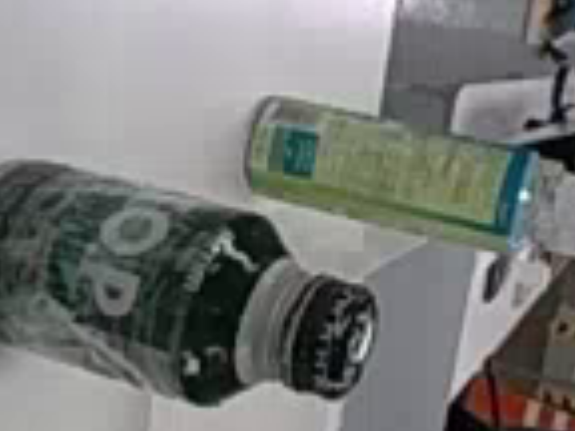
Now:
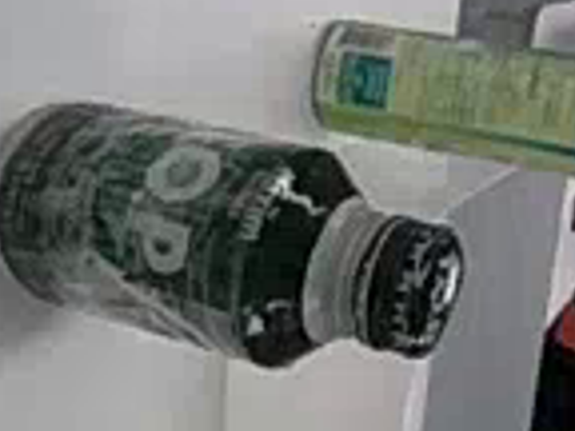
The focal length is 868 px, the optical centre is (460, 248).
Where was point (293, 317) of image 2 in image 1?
[226, 361]
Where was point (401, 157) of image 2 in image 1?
[325, 223]
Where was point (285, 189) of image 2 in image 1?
[226, 247]
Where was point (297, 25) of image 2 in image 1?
[235, 98]
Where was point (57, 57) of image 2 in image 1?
[22, 121]
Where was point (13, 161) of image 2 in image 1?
out of view
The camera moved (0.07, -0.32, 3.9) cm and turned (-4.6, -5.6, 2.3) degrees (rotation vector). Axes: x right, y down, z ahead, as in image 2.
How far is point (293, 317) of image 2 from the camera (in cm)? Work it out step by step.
Same point in image 1: (226, 361)
Lens distortion: small
Corrected for the turn = (226, 361) rotated by (4.6, 5.6, -2.3) degrees = (320, 296)
Disparity in x = 320 − 293 = 27 px
Pixels from centre = 320 − 460 = -140 px
Depth = (focal length × move right − pixels from centre × move ahead) ÷ disparity = (868 × 0.07 − (-140) × 3.9) ÷ 27 = (60.76 − (-546)) ÷ 27 = 606.76 ÷ 27 = 22.5 cm
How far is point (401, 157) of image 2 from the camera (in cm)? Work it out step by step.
Same point in image 1: (325, 223)
Lens distortion: small
Corrected for the turn = (325, 223) rotated by (4.6, 5.6, -2.3) degrees = (408, 157)
Disparity in x = 408 − 401 = 7 px, too small to triangulate
Depth by eye ≈ 44.3 cm
